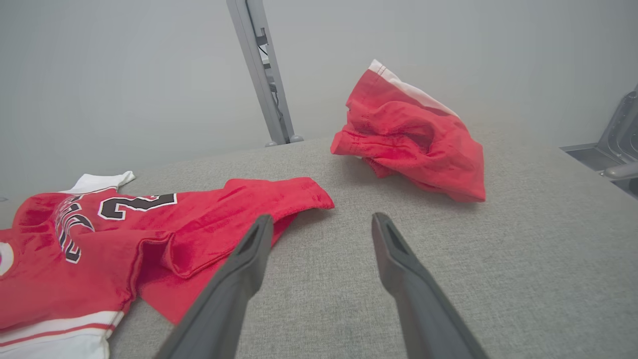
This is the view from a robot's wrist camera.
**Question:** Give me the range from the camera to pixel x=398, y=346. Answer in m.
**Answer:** Approximately 0.144m.

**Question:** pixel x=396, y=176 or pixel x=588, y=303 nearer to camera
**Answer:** Pixel x=588, y=303.

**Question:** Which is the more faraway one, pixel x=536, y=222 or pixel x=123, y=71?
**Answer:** Pixel x=123, y=71.

